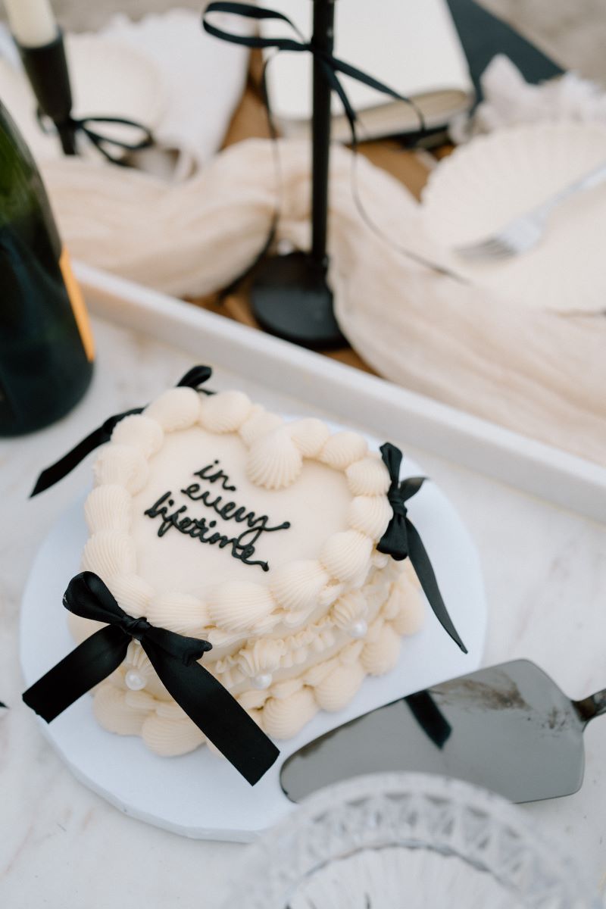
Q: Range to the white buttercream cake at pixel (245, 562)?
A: About 58.5 cm.
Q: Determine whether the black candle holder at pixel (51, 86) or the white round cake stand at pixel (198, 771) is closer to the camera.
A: The white round cake stand.
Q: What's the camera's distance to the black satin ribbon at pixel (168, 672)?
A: About 56.6 cm.
